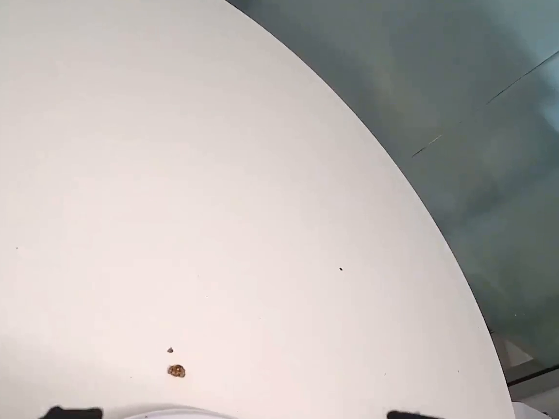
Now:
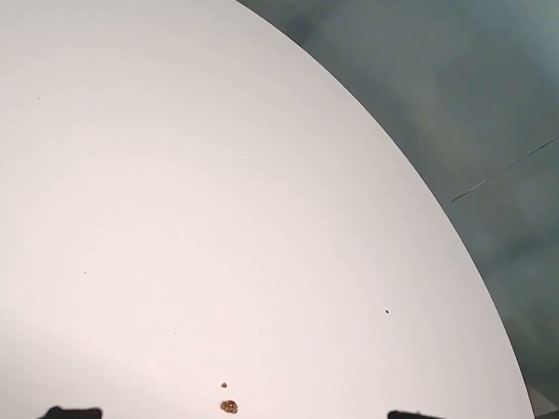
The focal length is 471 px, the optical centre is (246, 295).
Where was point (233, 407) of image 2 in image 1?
[181, 371]
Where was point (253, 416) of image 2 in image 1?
[203, 379]
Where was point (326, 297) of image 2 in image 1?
[276, 259]
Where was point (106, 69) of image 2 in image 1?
[34, 45]
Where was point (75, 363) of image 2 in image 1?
[13, 338]
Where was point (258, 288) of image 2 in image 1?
[204, 254]
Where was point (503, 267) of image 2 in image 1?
[465, 223]
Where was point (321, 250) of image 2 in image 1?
[270, 213]
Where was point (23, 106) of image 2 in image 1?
out of view
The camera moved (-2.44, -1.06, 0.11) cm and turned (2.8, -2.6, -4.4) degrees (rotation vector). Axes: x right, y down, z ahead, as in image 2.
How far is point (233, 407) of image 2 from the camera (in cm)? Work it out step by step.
Same point in image 1: (181, 371)
Lens distortion: small
With the camera's turn undone = (181, 371) rotated by (-2.8, 2.6, 4.4) degrees = (196, 390)
Parallax in x = 196 - 233 = -37 px
Pixels from centre = 196 - 246 = -50 px
Depth = (focal length * move right - pixels from centre * move ahead) / parallax = (471 * (-2.44) - (-50) * 0.11) / (-37) = (-1149.24 - (-5.5)) / (-37) = -1143.74 / (-37) = 30.9 cm
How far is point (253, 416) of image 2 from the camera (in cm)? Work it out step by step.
Same point in image 1: (203, 379)
Lens distortion: small
With the camera's turn undone = (203, 379) rotated by (-2.8, 2.6, 4.4) degrees = (217, 400)
Parallax in x = 217 - 253 = -36 px
Pixels from centre = 217 - 246 = -29 px
Depth = (focal length * move right - pixels from centre * move ahead) / parallax = (471 * (-2.44) - (-29) * 0.11) / (-36) = (-1149.24 - (-3.19)) / (-36) = -1146.05 / (-36) = 31.8 cm
